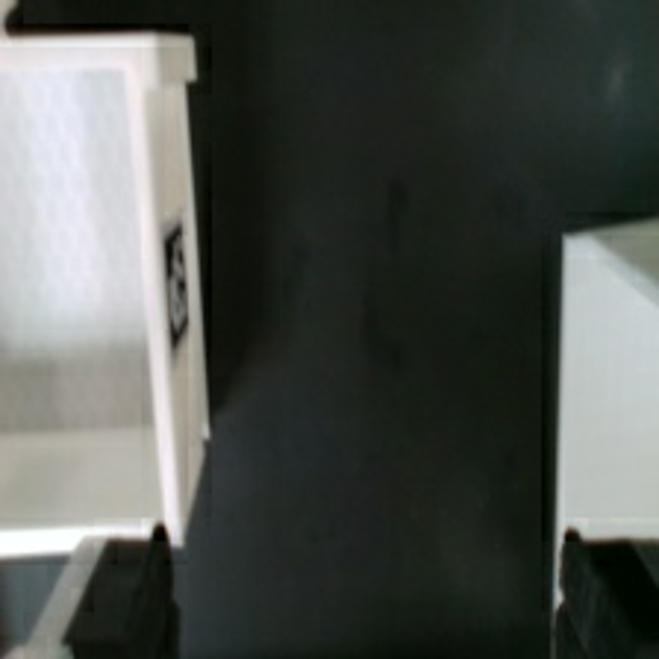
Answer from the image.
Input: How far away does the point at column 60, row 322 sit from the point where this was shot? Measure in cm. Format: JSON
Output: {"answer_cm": 17.3}
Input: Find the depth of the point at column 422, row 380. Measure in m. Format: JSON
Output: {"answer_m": 0.186}
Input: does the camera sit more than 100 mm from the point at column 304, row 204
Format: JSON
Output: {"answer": true}
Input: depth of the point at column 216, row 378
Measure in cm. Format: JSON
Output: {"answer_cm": 18.2}
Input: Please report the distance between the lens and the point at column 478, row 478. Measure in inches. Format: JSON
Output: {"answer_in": 7.7}
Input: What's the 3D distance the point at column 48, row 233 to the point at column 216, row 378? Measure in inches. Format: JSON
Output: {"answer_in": 2.6}
